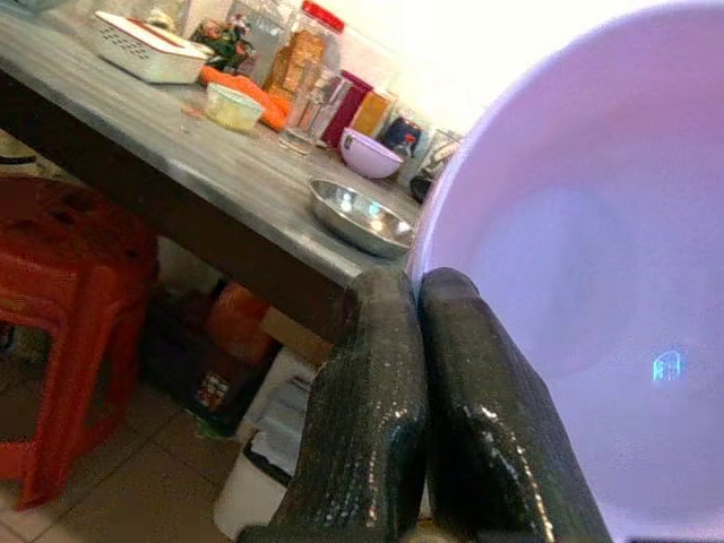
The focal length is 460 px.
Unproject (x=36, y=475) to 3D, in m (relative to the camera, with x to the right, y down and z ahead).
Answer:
(-0.549, 0.356, 0.772)

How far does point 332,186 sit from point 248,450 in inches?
20.86

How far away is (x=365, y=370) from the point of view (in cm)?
6.2

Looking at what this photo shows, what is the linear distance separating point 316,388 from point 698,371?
0.135 m

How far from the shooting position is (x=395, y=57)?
1.057 metres

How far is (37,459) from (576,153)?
3.067ft

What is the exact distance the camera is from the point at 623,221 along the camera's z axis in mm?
137

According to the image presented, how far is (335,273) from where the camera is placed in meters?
0.449

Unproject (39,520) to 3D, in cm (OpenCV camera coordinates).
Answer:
(-55.6, 44.1, 78.9)

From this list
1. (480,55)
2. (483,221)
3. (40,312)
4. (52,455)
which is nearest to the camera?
(483,221)

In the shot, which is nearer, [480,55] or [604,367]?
[604,367]

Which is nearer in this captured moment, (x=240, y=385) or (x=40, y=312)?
(x=40, y=312)

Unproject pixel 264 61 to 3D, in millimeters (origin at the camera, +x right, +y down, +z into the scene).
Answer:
(-222, -458, 1034)

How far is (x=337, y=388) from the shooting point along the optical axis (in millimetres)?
62

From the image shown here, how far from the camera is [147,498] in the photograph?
0.889 meters

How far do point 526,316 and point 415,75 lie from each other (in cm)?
103.1

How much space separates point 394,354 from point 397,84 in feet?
3.593

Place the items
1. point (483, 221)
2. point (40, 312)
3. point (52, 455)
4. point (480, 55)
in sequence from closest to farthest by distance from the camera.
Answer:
1. point (483, 221)
2. point (40, 312)
3. point (52, 455)
4. point (480, 55)

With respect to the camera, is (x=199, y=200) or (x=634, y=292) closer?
(x=634, y=292)

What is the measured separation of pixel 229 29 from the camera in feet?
3.107

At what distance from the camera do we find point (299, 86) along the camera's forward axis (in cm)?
75.8

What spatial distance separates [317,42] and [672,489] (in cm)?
102.7

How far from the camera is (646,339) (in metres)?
0.143
